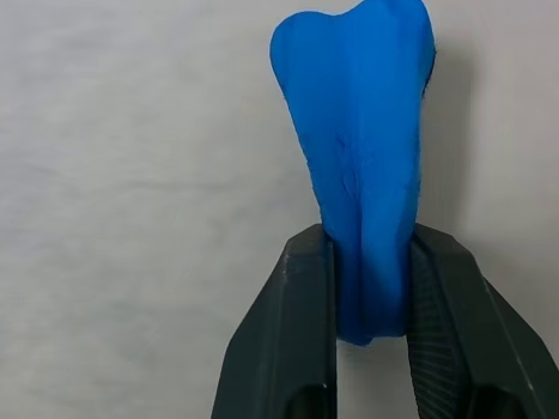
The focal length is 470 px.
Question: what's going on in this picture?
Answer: a dark two-fingered gripper is holding a smooth, blue, elongated object above a plain pale surface.

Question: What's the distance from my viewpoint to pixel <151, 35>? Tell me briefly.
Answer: From the lens, pixel <151, 35> is about 125 mm away.

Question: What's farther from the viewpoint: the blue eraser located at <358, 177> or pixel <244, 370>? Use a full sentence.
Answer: Checking the blue eraser located at <358, 177> against pixel <244, 370>, the farther from the camera turns out to be the blue eraser located at <358, 177>.

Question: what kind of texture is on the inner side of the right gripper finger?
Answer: fine parallel ridges

